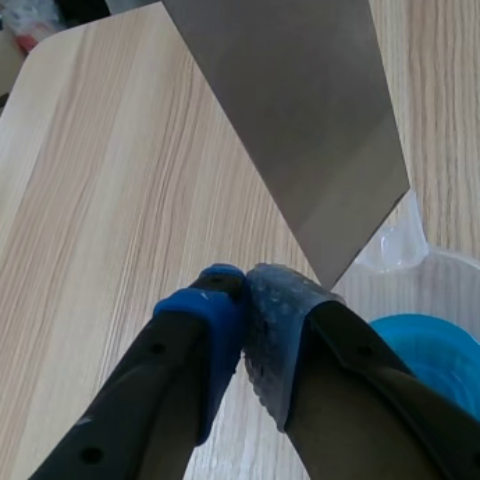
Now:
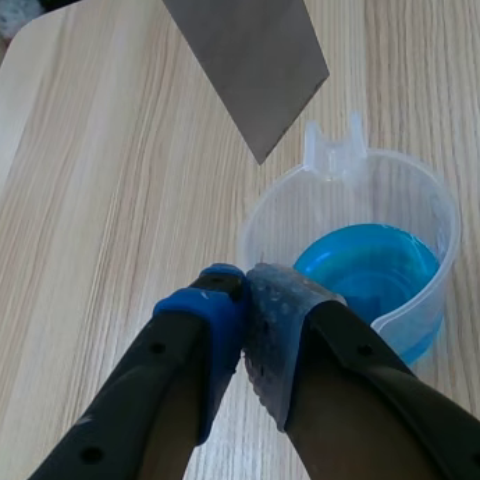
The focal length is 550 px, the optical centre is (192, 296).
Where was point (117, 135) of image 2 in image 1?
[137, 173]
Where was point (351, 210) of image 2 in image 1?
[404, 302]
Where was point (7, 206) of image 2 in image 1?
[17, 242]
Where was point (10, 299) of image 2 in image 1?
[17, 349]
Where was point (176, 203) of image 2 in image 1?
[199, 257]
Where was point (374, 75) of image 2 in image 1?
[420, 131]
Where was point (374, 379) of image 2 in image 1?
on the gripper
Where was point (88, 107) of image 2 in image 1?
[106, 139]
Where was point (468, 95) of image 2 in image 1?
out of view
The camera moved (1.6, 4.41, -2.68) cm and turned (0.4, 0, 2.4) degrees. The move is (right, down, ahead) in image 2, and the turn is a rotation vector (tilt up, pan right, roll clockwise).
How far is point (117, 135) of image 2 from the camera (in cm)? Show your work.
In image 1: (137, 173)
Lens distortion: small
Corrected for the turn = (137, 173) rotated by (-0.4, 0, -2.4) degrees = (132, 179)
Disparity in y = 179 - 135 = 44 px
Pixels from centre = 179 - 296 = -117 px
Depth = (focal length * move down - pixels from centre * move ahead) / disparity = (550 * 4.41 - (-117) * (-2.68)) / 44 = (2425.5 - 313.56) / 44 = 2111.94 / 44 = 48.0 cm
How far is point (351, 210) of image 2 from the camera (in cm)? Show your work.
In image 1: (404, 302)
Lens distortion: small
Corrected for the turn = (404, 302) rotated by (-0.4, 0, -2.4) degrees = (404, 297)
Disparity in y = 297 - 210 = 87 px
Pixels from centre = 297 - 296 = 1 px
Depth = (focal length * move down - pixels from centre * move ahead) / disparity = (550 * 4.41 - 1 * (-2.68)) / 87 = (2425.5 - (-2.68)) / 87 = 2428.18 / 87 = 27.9 cm
